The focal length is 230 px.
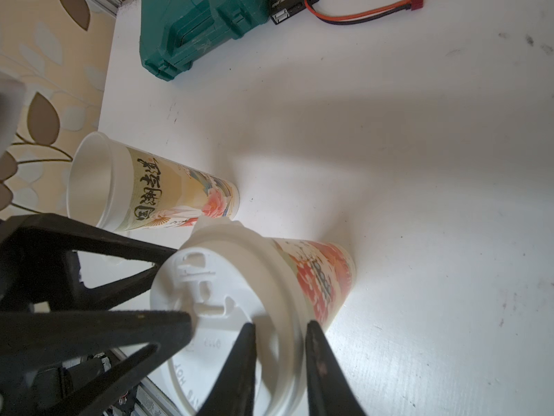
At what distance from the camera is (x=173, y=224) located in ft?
0.852

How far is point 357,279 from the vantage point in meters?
0.249

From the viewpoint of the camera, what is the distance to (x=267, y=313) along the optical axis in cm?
9.9

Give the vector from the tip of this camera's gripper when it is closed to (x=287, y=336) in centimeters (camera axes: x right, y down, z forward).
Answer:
(0.4, 0.1, 0.3)

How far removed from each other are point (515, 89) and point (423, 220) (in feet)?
0.413

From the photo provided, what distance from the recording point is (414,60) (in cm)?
23.7

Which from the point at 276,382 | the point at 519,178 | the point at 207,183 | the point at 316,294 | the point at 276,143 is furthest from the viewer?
the point at 276,143

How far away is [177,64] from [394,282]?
44.3 cm

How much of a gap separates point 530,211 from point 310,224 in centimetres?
18.9

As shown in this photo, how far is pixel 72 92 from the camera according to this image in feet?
1.956

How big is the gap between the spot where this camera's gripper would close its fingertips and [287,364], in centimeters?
1.1

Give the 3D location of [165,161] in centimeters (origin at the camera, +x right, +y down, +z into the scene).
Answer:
(-11.8, -4.6, 24.4)

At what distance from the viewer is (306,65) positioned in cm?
29.9

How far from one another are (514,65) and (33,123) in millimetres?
862

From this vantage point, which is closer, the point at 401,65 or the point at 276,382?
the point at 276,382

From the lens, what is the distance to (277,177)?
1.008ft

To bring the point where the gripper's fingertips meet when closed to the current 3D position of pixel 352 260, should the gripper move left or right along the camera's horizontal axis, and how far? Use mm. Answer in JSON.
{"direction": "right", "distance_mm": 81}

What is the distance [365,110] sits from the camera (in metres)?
0.258

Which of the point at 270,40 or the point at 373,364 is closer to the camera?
the point at 373,364

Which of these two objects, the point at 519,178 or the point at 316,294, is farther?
the point at 519,178

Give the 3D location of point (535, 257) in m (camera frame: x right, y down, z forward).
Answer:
(0.204, 0.036, 0.184)

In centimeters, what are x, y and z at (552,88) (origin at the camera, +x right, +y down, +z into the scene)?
(22.2, -9.0, 18.5)

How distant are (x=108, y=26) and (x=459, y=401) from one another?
980mm

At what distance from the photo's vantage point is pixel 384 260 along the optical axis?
237 mm

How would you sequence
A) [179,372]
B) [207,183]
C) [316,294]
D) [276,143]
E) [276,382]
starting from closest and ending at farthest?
[276,382]
[179,372]
[316,294]
[207,183]
[276,143]

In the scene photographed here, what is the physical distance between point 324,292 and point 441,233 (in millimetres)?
137

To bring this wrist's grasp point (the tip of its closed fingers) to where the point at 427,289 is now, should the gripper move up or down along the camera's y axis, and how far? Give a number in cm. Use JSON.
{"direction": "down", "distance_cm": 2.2}
